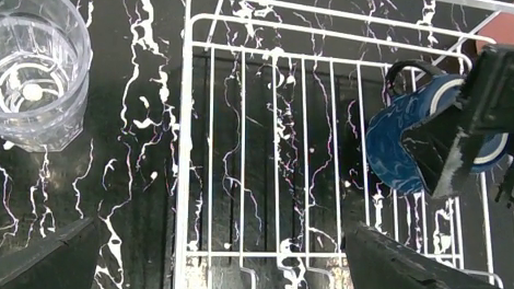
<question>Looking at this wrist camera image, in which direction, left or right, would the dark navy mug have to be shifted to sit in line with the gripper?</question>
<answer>left</answer>
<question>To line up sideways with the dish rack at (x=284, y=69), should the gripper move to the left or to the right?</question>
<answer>right</answer>
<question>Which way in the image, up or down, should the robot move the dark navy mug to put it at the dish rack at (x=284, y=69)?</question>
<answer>up</answer>
